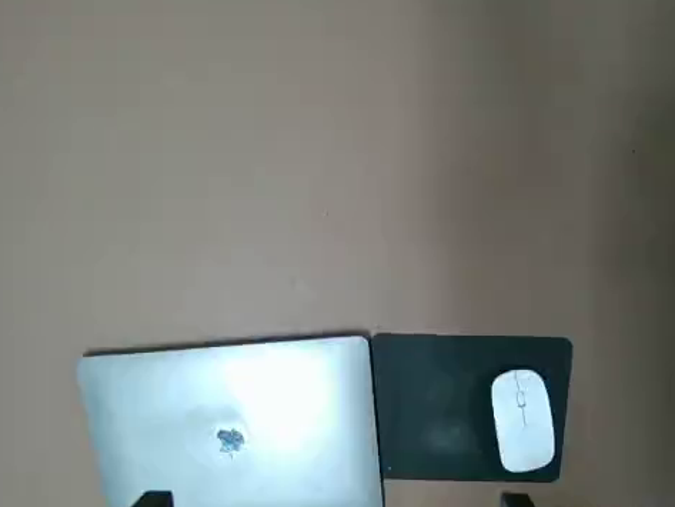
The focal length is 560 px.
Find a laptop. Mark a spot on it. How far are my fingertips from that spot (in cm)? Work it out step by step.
Where the fingertips would meet: at (341, 500), depth ≈ 15.6 cm
Laptop: at (259, 433), depth ≈ 58.9 cm
Ahead = object depth − fingertip depth = 58.9 − 15.6 = 43.3 cm
Right of the fingertips ≈ -11.0 cm
Down from the fingertips ≈ 6.9 cm
Total distance = √(ahead² + right² + down²) = √(43.3² + (-11.0)² + 6.9²) = 45.2 cm
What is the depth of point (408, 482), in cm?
60.8
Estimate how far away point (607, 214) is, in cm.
54.4
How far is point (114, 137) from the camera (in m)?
0.54
